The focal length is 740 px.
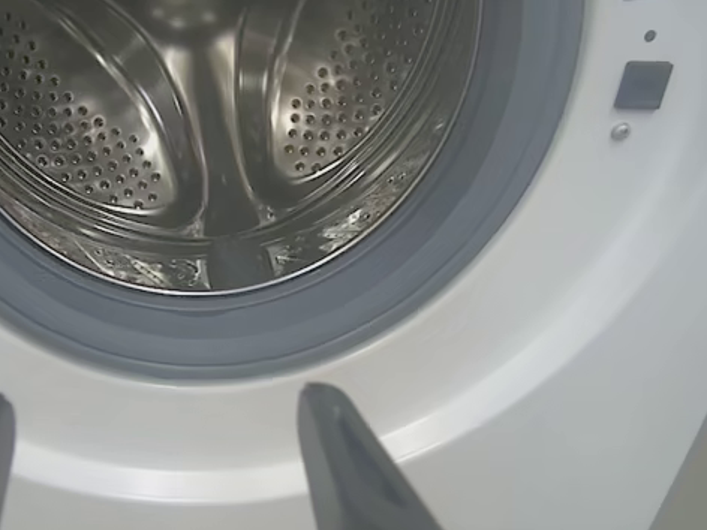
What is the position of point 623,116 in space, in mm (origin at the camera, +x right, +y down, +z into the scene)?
(118, -66, 366)

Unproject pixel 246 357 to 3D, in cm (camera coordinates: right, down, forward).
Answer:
(-5.5, 4.9, 38.7)

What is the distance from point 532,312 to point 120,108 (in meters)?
0.36

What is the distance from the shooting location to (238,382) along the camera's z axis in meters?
0.40

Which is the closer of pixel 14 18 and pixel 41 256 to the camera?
pixel 41 256

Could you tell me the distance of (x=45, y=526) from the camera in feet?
1.28

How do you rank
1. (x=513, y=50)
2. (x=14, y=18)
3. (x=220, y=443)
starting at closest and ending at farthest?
(x=513, y=50) → (x=220, y=443) → (x=14, y=18)

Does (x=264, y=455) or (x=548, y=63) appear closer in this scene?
(x=548, y=63)

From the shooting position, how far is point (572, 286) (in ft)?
1.33

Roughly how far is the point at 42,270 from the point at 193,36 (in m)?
0.31

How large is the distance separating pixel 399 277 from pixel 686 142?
0.14 metres

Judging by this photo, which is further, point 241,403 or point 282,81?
point 282,81

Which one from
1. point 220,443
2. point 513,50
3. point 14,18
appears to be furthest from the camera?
point 14,18

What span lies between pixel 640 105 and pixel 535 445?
186mm

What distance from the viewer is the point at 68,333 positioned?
1.166ft

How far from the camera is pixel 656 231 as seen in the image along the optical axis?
38.8cm

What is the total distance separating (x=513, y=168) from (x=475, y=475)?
178 millimetres

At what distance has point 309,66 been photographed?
2.044 feet

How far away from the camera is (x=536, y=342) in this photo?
412 millimetres

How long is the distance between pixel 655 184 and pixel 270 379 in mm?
208

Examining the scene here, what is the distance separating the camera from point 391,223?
39.2 cm

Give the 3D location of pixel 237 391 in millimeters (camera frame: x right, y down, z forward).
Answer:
(-62, 69, 398)

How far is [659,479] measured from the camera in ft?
1.54
